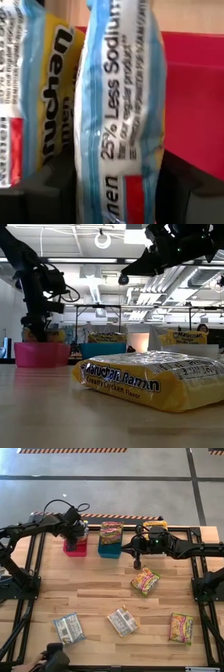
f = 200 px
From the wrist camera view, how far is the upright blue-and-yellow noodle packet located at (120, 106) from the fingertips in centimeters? 5.4 cm
